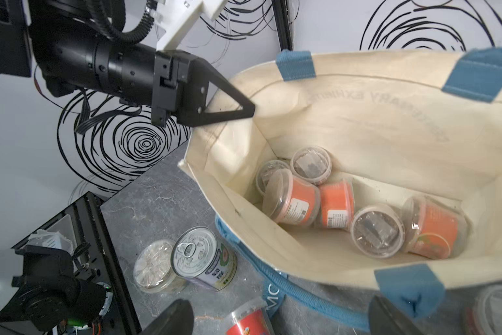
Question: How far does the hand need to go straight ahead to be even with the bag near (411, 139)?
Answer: 20.7cm

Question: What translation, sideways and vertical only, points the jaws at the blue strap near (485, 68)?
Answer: Right by 16.5cm and up by 8.7cm

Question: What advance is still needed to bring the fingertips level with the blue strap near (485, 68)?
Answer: 13.6cm

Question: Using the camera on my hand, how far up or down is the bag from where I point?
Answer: Up by 1.2cm

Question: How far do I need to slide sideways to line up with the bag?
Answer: Right by 16.2cm

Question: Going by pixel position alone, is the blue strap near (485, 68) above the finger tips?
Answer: Yes

